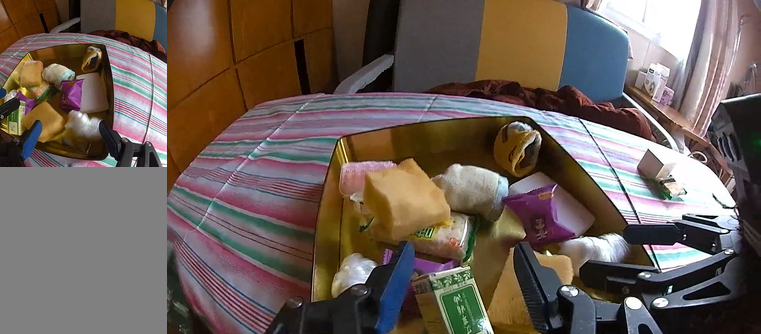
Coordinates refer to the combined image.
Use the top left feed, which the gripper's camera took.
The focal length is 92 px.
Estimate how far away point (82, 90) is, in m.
0.195
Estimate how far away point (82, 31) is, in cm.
83.5
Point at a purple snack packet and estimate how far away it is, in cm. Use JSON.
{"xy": [71, 94], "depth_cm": 16.5}
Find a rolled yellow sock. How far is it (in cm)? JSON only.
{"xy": [91, 60], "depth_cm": 21.5}
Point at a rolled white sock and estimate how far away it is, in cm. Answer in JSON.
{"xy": [57, 73], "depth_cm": 20.9}
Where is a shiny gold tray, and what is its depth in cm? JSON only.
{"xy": [109, 87], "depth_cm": 16.4}
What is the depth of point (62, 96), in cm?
17.5
